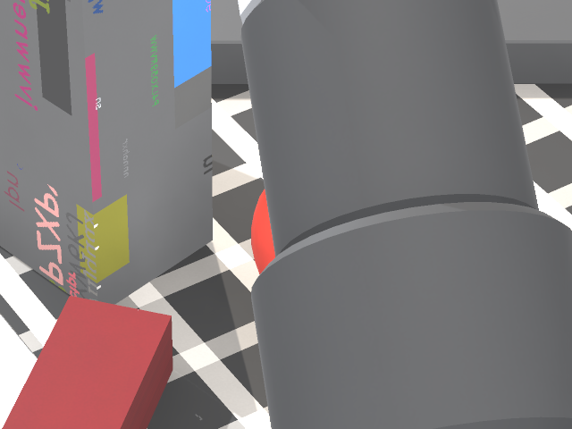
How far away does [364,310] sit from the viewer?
431 mm

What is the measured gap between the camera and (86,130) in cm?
77.1

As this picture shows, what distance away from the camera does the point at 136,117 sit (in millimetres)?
786

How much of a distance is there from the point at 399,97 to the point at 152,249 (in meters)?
0.389

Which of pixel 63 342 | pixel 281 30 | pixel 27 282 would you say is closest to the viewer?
pixel 281 30

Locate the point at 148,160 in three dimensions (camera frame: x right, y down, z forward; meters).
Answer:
(-0.048, -0.019, 0.803)

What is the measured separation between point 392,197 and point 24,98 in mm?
366

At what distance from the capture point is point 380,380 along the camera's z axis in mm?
426

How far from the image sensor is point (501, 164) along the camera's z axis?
17.82 inches

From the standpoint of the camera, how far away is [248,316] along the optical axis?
0.826 metres

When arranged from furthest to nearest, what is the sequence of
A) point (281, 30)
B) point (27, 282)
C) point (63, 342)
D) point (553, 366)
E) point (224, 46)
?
point (224, 46) → point (27, 282) → point (63, 342) → point (281, 30) → point (553, 366)

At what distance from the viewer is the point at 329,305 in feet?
1.428

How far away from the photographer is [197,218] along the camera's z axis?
842 mm

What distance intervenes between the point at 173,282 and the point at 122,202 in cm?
4.9

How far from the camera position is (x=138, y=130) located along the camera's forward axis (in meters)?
0.790

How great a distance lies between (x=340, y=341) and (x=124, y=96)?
0.355 meters

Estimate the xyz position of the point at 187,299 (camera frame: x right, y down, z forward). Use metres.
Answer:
(-0.036, 0.031, 0.832)

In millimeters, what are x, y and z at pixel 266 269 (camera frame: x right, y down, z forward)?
(-4, 11, 451)

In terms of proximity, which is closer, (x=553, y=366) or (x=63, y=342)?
(x=553, y=366)

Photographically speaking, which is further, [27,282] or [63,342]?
[27,282]

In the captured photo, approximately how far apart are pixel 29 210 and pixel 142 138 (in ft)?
0.188

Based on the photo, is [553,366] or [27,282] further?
[27,282]

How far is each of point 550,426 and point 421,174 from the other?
0.055 meters
